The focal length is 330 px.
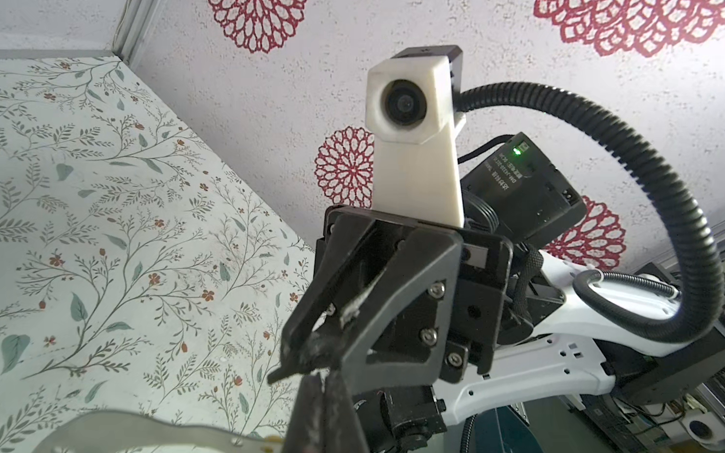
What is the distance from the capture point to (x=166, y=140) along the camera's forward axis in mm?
564

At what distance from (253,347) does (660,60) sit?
2.383 ft

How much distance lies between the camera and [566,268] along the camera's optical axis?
0.35 meters

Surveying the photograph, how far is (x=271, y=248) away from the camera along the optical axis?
61.0 cm

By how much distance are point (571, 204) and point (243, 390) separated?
0.41 metres

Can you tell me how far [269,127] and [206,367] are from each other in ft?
1.51

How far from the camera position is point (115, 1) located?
560 mm

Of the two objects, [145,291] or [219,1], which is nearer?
[145,291]

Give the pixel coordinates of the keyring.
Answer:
(109, 437)

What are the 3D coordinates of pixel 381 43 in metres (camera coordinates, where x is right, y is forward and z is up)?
(0.031, 0.585, 0.312)

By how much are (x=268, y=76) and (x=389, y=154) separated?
575 millimetres

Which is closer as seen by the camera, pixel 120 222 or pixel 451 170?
pixel 451 170

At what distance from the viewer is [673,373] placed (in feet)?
1.23

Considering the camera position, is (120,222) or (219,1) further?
(219,1)

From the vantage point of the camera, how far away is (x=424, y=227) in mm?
163

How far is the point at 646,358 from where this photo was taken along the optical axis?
39.3 centimetres

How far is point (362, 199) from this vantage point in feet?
2.35

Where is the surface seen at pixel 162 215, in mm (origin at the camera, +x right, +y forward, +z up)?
(-308, 471, 15)
